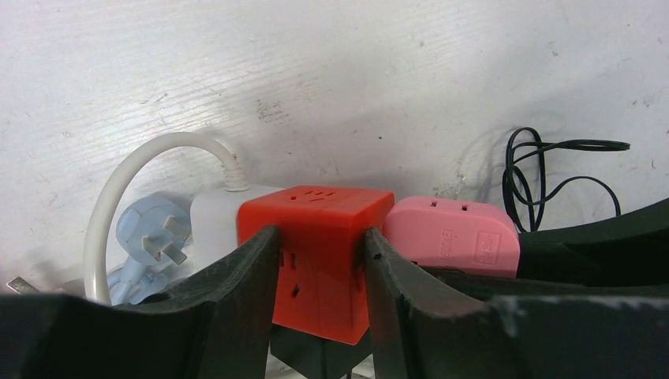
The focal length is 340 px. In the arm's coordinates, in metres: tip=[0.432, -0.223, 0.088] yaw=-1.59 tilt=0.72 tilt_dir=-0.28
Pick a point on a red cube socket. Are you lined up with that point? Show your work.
Red cube socket: at (323, 216)
Going straight down, the gripper lands at: (321, 232)
Gap right in the image ≈ 0.000 m
Gap up in the image ≈ 0.009 m
Image right, in the arm's axes = (cos(yaw), sin(yaw)) = (cos(-1.59), sin(-1.59)) = (-0.019, -1.000)
Image up, in the arm's axes = (-sin(yaw), cos(yaw)) = (1.000, -0.019)
Move = gap right × image right + gap up × image up = 0.000 × (-0.019, -1.000) + 0.009 × (1.000, -0.019) = (0.009, 0.000) m
Target = tip + move = (0.432, -0.223) + (0.009, 0.000) = (0.441, -0.223) m
Length of the move = √(0.009² + 0.000²) = 0.009 m
Lined up (within 0.02 m)? 0.009 < 0.02, so yes
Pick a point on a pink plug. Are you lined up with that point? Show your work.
Pink plug: at (446, 233)
Going straight down, the gripper lands at: (321, 232)
Gap right in the image ≈ 0.051 m
Gap up in the image ≈ 0.002 m
Image right, in the arm's axes = (cos(yaw), sin(yaw)) = (cos(-1.59), sin(-1.59)) = (-0.019, -1.000)
Image up, in the arm's axes = (-sin(yaw), cos(yaw)) = (1.000, -0.019)
Move = gap right × image right + gap up × image up = 0.051 × (-0.019, -1.000) + 0.002 × (1.000, -0.019) = (0.001, -0.051) m
Target = tip + move = (0.432, -0.223) + (0.001, -0.051) = (0.433, -0.274) m
Length of the move = √(0.001² + (-0.051)²) = 0.051 m
Lined up (within 0.02 m)? 0.051 ≥ 0.02, so no
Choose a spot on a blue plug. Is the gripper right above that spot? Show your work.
Blue plug: at (154, 223)
Going straight down, the gripper lands at: (321, 232)
Gap right in the image ≈ -0.082 m
Gap up in the image ≈ -0.007 m (measured in the arm's xy plane; from this camera angle, the point appears above the landing spot)
Image right, in the arm's axes = (cos(yaw), sin(yaw)) = (cos(-1.59), sin(-1.59)) = (-0.019, -1.000)
Image up, in the arm's axes = (-sin(yaw), cos(yaw)) = (1.000, -0.019)
Move = gap right × image right + gap up × image up = -0.082 × (-0.019, -1.000) + (-0.007) × (1.000, -0.019) = (-0.005, 0.082) m
Target = tip + move = (0.432, -0.223) + (-0.005, 0.082) = (0.427, -0.141) m
Length of the move = √((-0.005)² + 0.082²) = 0.082 m
Lined up (within 0.02 m)? 0.082 ≥ 0.02, so no
